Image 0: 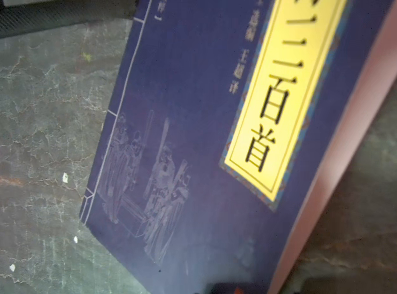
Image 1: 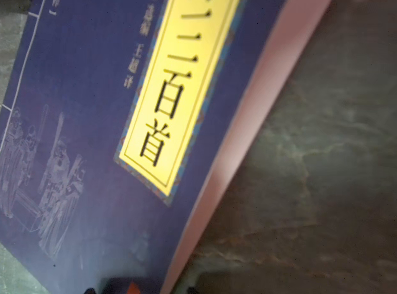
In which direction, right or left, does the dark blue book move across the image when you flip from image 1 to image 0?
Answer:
right
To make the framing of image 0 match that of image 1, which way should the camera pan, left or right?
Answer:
right
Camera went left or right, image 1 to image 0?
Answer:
left
